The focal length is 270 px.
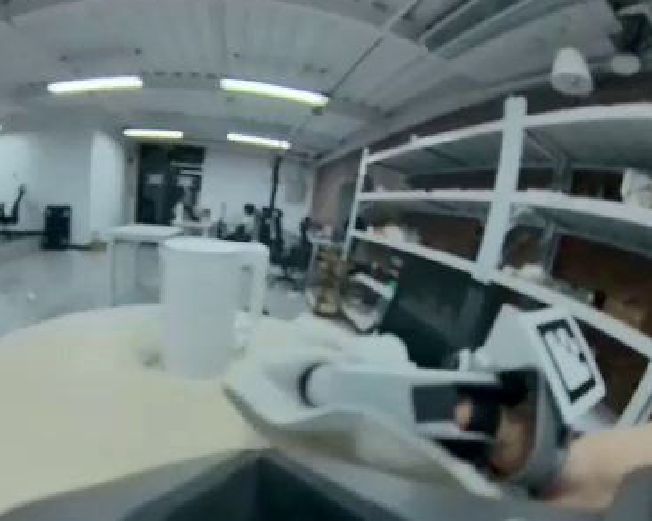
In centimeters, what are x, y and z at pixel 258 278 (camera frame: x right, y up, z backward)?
(-12.9, -3.3, -51.3)

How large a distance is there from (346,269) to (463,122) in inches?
77.06

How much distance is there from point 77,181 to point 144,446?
4.953 metres

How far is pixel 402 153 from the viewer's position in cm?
252.1

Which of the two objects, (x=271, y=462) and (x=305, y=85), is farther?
(x=305, y=85)

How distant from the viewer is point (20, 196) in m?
2.635

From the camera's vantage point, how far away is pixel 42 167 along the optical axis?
9.254 feet

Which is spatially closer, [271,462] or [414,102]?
[271,462]

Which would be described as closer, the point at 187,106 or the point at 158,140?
the point at 187,106

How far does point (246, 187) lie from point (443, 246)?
401.4 centimetres

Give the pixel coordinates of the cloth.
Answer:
[355, 435]

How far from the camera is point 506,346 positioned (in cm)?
124.9

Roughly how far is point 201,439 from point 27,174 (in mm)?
5308

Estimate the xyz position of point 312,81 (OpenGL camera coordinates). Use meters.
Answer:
(-0.078, 2.268, -3.265)

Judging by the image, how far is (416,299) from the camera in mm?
1303

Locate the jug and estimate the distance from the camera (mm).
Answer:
[203,305], 411 mm

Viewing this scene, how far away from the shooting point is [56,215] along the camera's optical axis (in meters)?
3.082

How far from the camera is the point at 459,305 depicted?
49.23 inches

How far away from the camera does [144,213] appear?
15.399 ft
